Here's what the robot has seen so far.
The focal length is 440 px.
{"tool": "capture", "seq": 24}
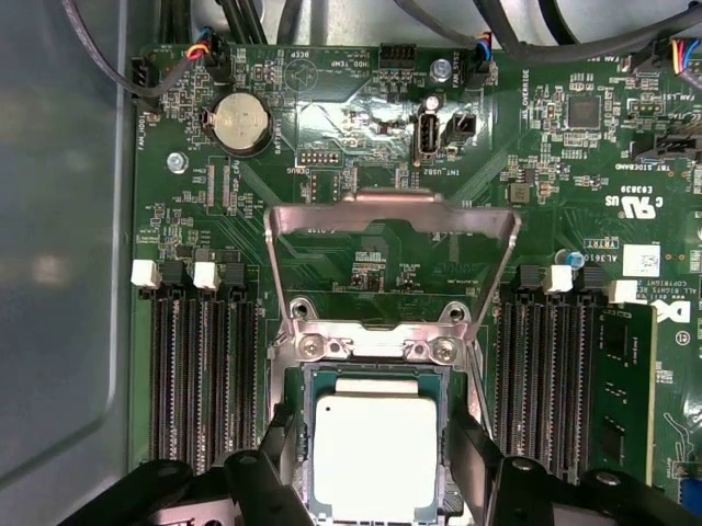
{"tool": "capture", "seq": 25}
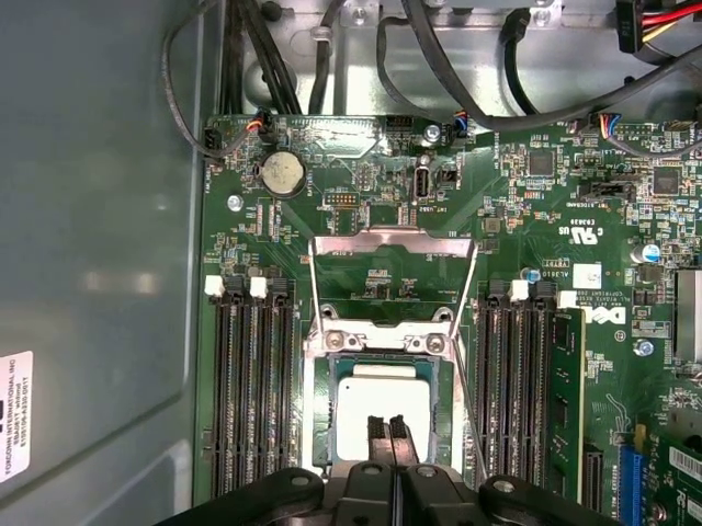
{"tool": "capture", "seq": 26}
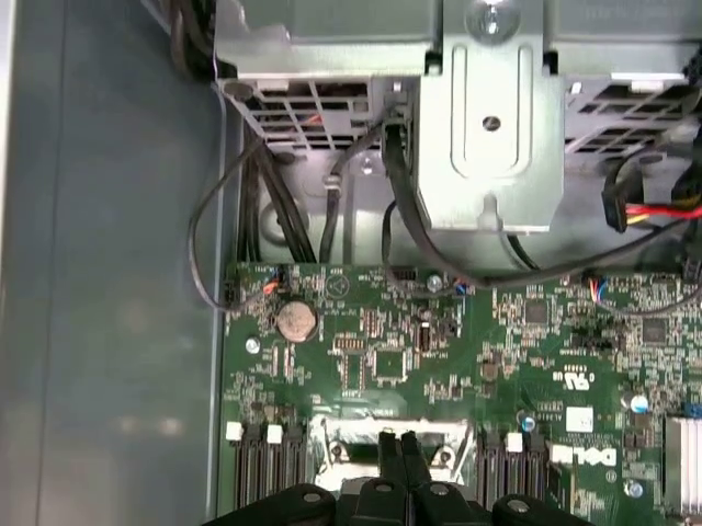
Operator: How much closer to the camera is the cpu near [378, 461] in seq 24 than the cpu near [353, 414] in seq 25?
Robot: 5.1 cm.
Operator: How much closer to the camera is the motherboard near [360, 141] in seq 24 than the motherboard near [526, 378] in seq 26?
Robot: 6.5 cm.
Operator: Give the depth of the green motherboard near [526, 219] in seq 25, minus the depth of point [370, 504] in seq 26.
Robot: 10.4 cm.
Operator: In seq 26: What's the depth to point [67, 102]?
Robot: Around 11.6 cm.
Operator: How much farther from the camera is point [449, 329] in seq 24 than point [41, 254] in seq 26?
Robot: 4.9 cm.
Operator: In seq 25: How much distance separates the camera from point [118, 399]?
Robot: Around 15.2 cm.
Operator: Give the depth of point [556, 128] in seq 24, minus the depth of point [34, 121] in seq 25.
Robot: 4.7 cm.
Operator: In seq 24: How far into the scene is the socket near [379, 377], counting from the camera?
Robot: Around 15.4 cm.
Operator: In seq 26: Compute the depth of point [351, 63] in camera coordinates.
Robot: Around 15.0 cm.
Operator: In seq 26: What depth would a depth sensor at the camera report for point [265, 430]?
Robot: Around 22.5 cm.
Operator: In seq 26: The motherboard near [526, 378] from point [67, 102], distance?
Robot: Around 22.5 cm.
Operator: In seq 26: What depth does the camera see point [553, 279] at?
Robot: Around 22.5 cm.
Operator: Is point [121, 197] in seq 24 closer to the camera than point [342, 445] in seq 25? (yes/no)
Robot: Yes.
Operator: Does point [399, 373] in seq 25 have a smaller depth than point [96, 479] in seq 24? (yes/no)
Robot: No.
